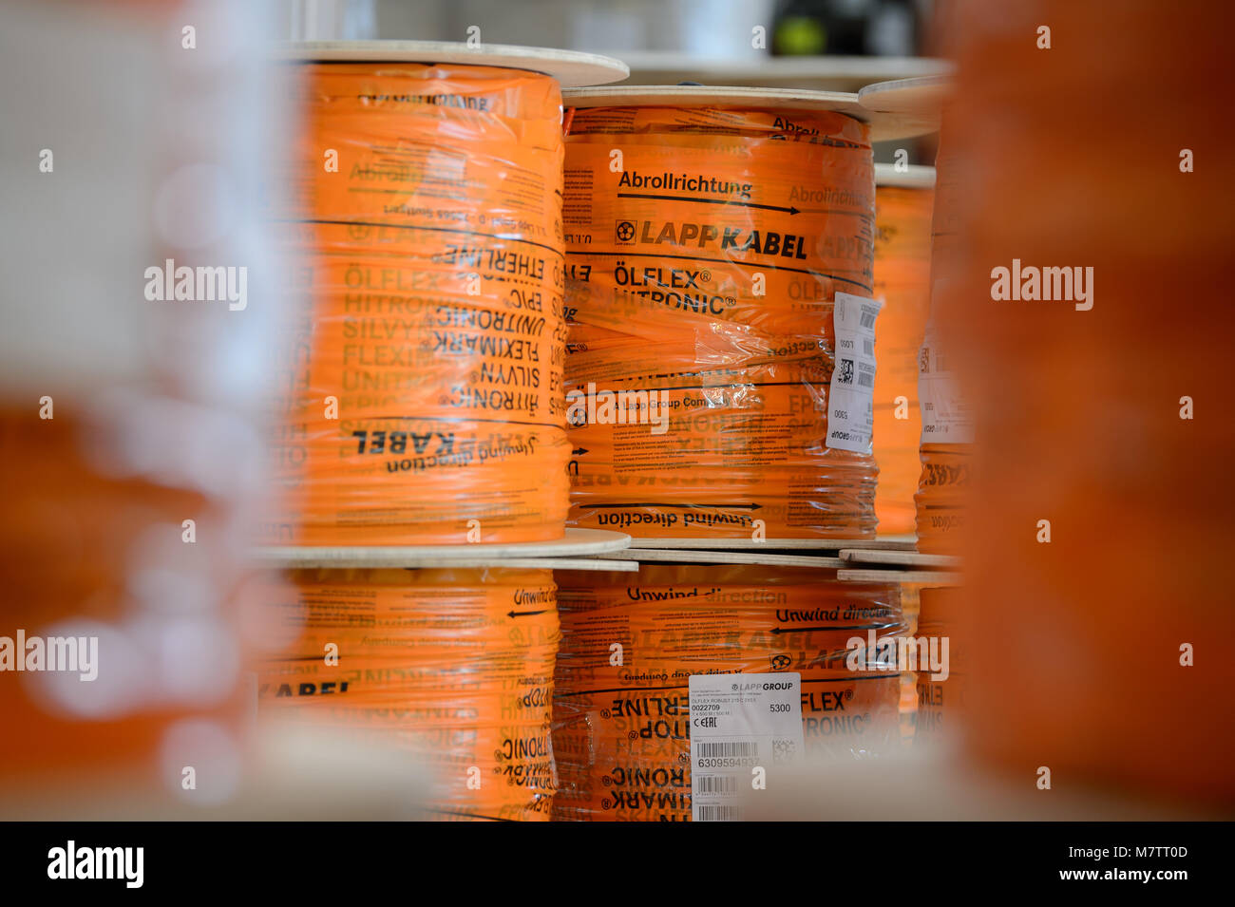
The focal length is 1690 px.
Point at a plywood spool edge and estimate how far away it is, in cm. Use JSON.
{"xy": [444, 553], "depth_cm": 168.7}
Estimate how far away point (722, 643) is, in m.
2.031
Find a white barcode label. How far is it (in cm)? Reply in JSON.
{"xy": [852, 374], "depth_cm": 211.3}
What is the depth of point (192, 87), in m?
1.071
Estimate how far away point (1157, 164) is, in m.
1.089
